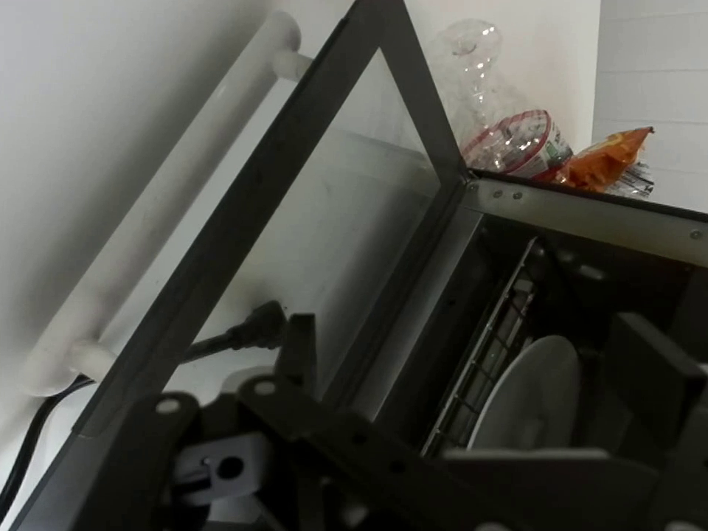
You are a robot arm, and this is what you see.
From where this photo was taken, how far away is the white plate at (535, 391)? The white plate at (535, 391) sits about 39.0 centimeters away.
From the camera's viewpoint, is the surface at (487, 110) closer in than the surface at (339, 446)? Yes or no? No.
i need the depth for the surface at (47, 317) The surface at (47, 317) sits about 23.0 centimeters away.
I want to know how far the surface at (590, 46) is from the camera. 52.2 centimeters from the camera.
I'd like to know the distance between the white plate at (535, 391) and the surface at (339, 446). Just about 33.5 centimeters.
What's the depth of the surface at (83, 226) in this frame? Estimated at 23.1 centimeters.
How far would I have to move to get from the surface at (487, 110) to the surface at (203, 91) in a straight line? About 22.4 centimeters.
